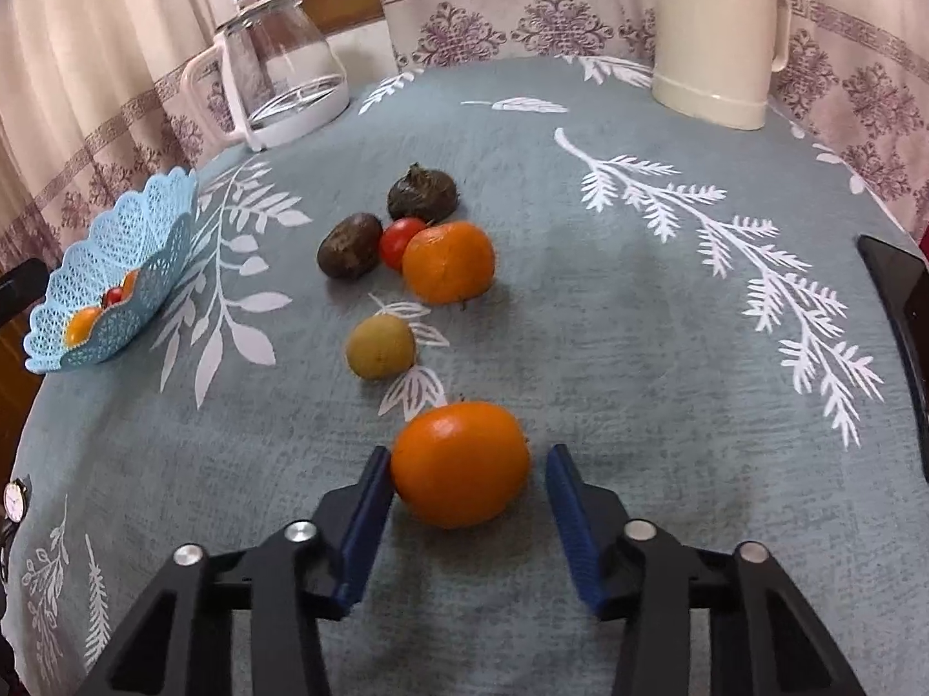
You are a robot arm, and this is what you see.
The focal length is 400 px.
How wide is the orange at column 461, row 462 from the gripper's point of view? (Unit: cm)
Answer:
3.8cm.
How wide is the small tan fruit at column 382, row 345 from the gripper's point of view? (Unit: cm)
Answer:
2.8cm.
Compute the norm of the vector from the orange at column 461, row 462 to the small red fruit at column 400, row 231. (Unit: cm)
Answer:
12.5cm.
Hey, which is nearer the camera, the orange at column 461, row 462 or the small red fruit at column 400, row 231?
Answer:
The orange.
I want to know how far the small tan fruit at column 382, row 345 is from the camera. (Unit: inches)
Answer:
5.8in.
